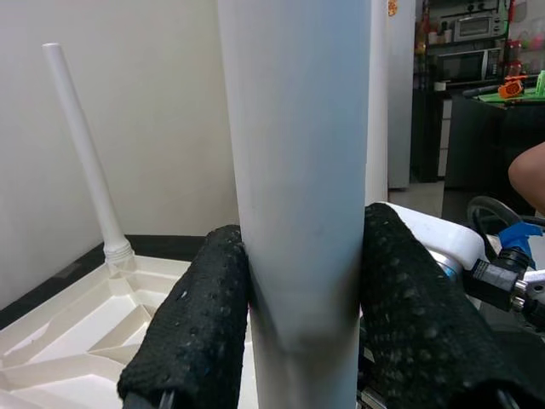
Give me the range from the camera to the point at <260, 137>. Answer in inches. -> The camera is 2.7 in from the point at <260, 137>.
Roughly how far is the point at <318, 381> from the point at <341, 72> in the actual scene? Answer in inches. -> Straight line: 2.9 in.
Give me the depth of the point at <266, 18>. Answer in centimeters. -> I'd say 6.1 cm.
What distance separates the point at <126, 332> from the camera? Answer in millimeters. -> Close to 483 mm.
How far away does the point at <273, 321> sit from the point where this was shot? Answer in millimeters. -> Roughly 84 mm.
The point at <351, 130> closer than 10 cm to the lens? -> yes
